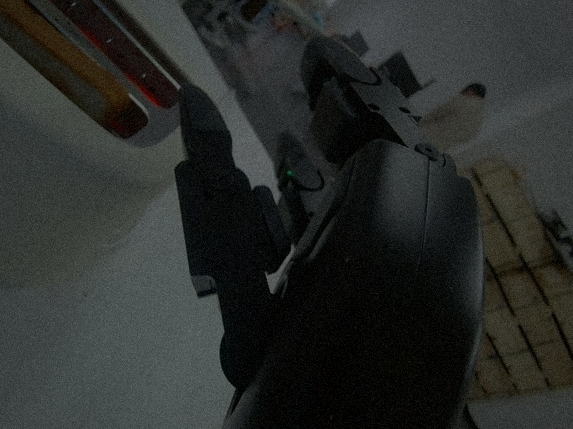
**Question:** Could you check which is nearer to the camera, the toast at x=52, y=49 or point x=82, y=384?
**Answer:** toast at x=52, y=49

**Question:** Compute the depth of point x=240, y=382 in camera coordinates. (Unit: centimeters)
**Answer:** 6.2

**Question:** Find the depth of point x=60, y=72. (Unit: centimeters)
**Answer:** 11.3

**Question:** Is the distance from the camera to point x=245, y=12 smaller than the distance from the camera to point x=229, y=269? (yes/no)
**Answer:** No

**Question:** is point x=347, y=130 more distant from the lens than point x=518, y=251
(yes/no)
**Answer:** No

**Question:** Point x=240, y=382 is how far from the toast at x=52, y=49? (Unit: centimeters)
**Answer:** 14.2

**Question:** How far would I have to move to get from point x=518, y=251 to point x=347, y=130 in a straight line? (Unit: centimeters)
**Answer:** 303.4

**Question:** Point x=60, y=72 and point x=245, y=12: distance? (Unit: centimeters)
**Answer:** 301.1

